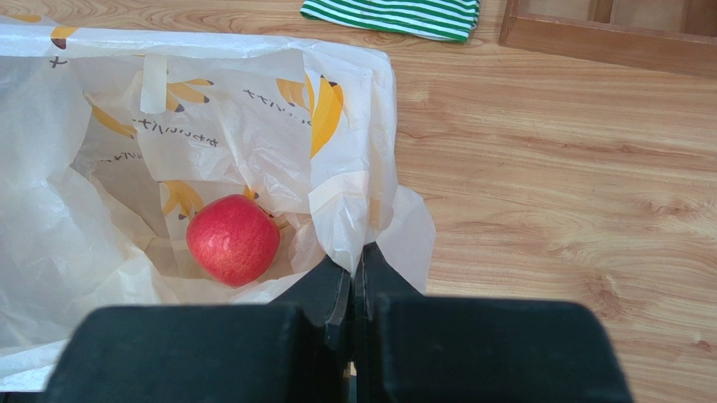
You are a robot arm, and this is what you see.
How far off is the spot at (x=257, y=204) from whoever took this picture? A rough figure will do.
Approx. 32 cm
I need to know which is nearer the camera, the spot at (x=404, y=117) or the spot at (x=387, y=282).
The spot at (x=387, y=282)
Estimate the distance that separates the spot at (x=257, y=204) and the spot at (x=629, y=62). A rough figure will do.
Approx. 39 cm
